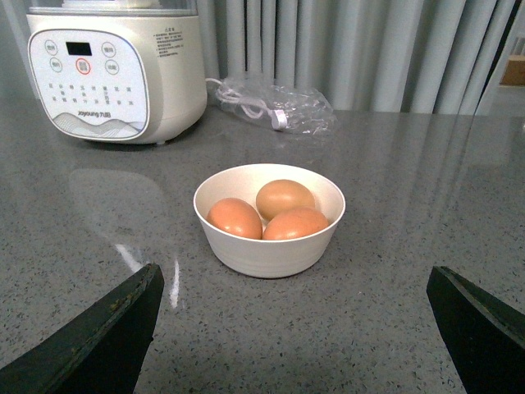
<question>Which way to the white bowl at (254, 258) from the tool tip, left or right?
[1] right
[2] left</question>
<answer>2</answer>
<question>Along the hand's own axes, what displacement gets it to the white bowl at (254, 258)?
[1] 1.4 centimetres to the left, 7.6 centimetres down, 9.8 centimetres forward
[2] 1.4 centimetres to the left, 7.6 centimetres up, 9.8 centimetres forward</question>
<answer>1</answer>
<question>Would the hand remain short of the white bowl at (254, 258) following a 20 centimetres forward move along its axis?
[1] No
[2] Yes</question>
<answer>1</answer>
